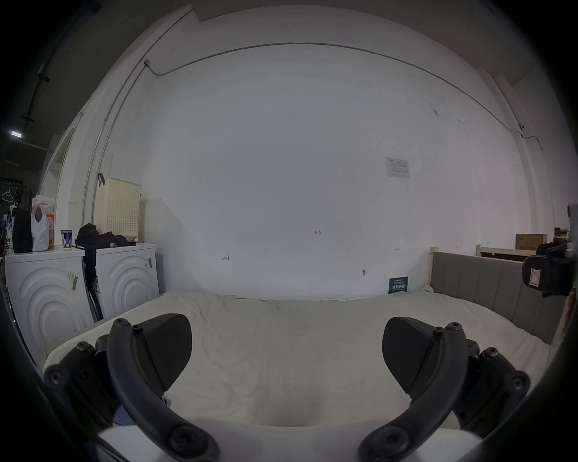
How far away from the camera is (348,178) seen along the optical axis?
115.0cm

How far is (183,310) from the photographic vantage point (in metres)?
0.763

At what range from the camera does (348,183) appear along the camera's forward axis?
1.150 metres

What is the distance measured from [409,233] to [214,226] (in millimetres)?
1480

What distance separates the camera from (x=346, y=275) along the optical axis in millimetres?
1138

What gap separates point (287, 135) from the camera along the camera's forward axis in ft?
3.825

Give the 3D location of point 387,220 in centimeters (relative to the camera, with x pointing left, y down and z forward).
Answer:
(-72.9, -8.8, 113.5)

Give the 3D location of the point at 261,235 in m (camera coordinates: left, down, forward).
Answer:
(0.191, 0.028, 1.166)

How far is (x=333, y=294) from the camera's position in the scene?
1136mm

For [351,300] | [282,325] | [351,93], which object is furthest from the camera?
[351,93]

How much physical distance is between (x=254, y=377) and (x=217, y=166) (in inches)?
51.98

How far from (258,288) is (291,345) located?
622mm

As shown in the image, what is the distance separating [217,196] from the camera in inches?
46.75

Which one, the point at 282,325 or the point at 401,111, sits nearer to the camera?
the point at 282,325

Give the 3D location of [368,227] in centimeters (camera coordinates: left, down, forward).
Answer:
(-56.8, -3.2, 114.0)

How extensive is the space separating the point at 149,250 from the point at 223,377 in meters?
1.104

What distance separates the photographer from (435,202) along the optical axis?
1.113 m

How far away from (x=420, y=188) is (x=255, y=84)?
1.727 metres

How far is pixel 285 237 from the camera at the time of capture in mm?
1159

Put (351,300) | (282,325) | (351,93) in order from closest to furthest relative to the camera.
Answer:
1. (282,325)
2. (351,300)
3. (351,93)

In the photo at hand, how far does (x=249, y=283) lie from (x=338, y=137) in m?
1.285

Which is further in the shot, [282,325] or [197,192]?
[197,192]
